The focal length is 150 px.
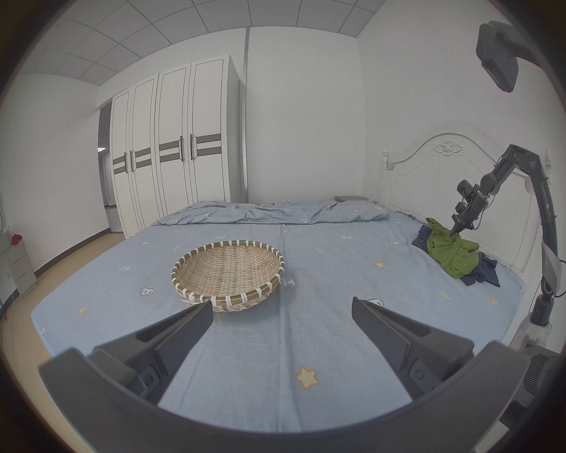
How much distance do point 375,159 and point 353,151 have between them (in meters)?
0.344

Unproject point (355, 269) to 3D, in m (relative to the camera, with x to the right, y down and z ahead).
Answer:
(0.234, 0.135, 0.453)

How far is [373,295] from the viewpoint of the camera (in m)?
0.340

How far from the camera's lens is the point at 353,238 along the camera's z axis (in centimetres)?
68.2

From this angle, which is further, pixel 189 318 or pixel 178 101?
pixel 178 101

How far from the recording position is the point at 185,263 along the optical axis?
370 millimetres

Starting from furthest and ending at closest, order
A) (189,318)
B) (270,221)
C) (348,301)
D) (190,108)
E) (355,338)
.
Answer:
(190,108) → (270,221) → (348,301) → (355,338) → (189,318)

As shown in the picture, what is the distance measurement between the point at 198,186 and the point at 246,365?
1.486 m

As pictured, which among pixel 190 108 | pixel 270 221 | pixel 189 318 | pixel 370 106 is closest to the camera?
pixel 189 318

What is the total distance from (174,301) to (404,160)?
5.561 ft

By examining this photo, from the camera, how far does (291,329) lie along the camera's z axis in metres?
0.266

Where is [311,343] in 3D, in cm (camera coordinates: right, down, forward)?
(5.2, 21.4, 23.6)

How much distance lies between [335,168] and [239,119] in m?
1.333

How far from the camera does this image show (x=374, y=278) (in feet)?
1.323

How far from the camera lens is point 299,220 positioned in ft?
2.935

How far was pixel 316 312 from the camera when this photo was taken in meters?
0.307

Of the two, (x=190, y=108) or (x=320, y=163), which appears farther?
(x=320, y=163)

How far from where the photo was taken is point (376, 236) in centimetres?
69.3

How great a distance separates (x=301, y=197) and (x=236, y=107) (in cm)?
133.7

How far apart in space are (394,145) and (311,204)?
41.78 inches

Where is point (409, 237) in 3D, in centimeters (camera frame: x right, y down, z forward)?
(67.0, 5.5, 66.8)

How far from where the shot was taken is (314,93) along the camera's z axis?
4.946ft
